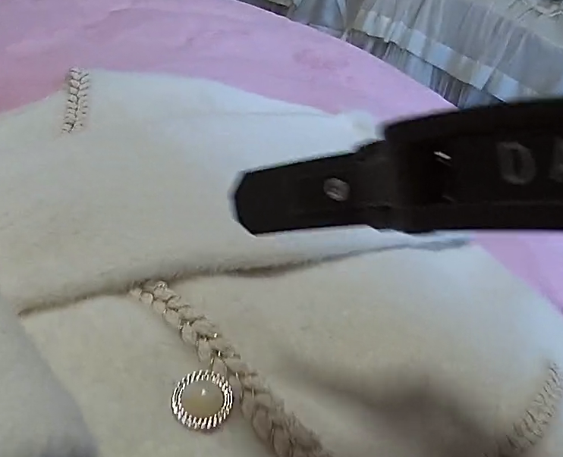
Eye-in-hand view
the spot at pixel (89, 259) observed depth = 16.8cm
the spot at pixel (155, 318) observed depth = 16.4cm
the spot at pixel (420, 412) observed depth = 17.1cm
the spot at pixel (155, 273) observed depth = 17.4cm
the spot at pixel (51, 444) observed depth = 9.9cm
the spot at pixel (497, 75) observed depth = 125.9cm
